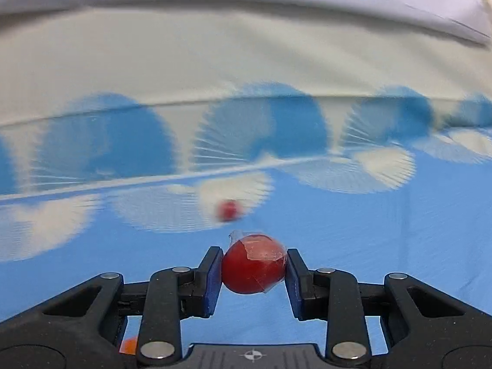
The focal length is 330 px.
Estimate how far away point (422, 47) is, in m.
0.65
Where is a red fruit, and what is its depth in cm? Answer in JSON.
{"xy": [253, 265], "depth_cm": 12.5}
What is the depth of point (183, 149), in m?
0.57
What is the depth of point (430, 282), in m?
0.32
